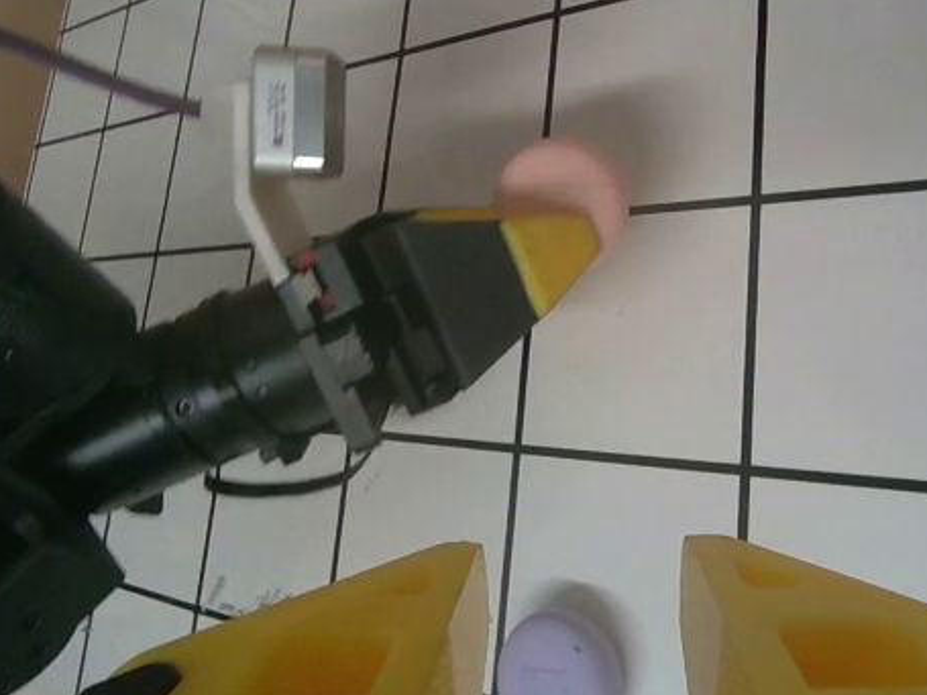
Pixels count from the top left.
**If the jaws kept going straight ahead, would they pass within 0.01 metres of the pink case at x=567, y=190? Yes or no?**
no

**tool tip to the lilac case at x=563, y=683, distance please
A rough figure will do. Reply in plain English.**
The gap between the jaw tips and the lilac case at x=563, y=683 is about 22 centimetres.

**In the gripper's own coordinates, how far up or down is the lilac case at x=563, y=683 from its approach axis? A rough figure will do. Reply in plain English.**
In the gripper's frame, the vertical correction needed to align with the lilac case at x=563, y=683 is 18 centimetres down.

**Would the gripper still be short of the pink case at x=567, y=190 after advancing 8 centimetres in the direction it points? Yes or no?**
yes

